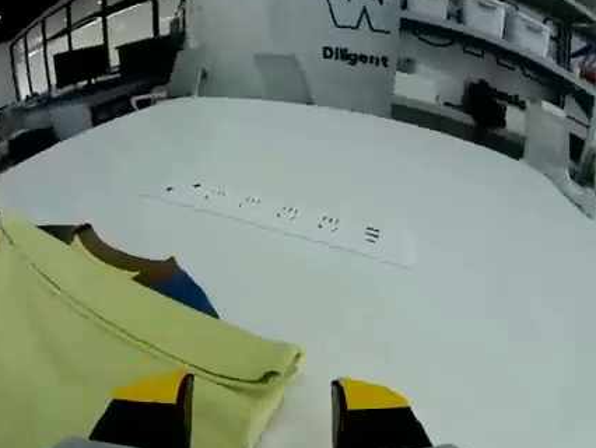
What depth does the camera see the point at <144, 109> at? ~754 mm.
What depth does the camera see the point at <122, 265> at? ~203 mm.
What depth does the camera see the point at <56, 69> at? ~1629 mm.
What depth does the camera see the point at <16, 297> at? ~151 mm.
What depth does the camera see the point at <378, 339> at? ~176 mm.
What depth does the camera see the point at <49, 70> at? ~3218 mm.
